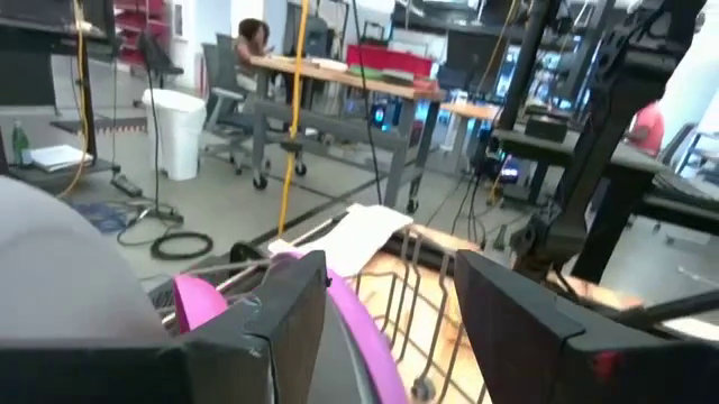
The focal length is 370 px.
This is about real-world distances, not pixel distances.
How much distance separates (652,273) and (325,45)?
12.529 feet

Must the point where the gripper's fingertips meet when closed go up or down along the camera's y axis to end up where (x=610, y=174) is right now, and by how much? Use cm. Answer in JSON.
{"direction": "up", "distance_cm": 10.4}

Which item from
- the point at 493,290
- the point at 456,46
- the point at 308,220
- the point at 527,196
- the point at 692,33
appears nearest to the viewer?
the point at 493,290

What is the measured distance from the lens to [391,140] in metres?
2.36

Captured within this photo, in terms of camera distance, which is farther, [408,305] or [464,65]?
[464,65]

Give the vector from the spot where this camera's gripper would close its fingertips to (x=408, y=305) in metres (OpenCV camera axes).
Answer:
(0.062, 0.138, 0.460)

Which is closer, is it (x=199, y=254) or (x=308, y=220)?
(x=199, y=254)

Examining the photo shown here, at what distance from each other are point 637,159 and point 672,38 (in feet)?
2.24

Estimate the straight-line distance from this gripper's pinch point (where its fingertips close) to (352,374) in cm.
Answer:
10.8

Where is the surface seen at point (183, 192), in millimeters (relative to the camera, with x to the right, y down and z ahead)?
(-1380, -101, 2796)

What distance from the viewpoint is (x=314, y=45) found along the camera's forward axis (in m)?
4.11

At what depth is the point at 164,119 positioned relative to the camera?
281.8 cm

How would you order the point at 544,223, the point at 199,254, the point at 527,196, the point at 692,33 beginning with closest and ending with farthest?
the point at 692,33, the point at 544,223, the point at 199,254, the point at 527,196

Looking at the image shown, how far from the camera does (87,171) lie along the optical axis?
2.63 m

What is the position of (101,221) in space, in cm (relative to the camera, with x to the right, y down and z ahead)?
(-159.0, 9.8, 219.6)

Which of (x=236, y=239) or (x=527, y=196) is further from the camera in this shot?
(x=527, y=196)

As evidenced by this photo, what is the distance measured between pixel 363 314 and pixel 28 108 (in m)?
4.01

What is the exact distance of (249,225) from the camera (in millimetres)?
2501

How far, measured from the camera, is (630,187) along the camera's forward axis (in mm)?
982

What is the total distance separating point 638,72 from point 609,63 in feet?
0.12

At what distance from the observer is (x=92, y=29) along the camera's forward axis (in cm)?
205.7

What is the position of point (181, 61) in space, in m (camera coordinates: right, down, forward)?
(-2.678, -2.136, 5.337)

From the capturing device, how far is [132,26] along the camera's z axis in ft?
15.81

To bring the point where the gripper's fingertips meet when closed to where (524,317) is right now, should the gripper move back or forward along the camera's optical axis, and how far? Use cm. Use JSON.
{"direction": "back", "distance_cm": 3.8}

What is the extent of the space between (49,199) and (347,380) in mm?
191

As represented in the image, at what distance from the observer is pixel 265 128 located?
9.480 ft

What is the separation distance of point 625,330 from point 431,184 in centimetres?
385.3
